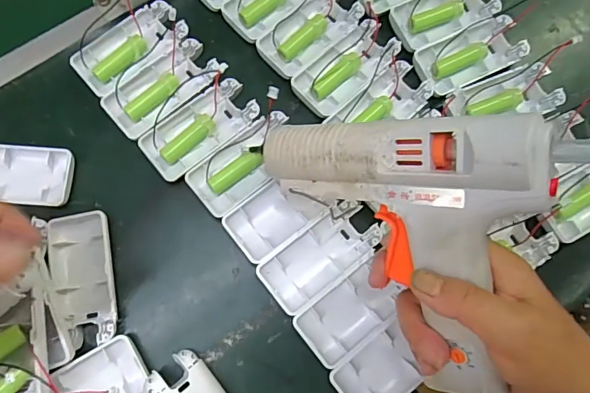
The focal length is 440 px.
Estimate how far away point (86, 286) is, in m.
0.320
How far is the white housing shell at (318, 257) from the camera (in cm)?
33.7
